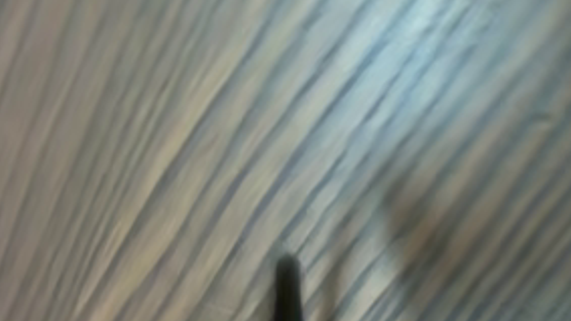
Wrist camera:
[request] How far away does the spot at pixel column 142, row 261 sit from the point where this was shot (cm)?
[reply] Around 19.3 cm.
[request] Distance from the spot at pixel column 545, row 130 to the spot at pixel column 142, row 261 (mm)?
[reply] Around 117 mm.
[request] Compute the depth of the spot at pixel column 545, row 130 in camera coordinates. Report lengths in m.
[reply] Around 0.144 m.
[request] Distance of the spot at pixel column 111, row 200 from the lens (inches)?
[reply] Around 7.6 in.
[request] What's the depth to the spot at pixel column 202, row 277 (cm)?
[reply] Around 18.7 cm.
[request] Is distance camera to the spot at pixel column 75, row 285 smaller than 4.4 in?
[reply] No.
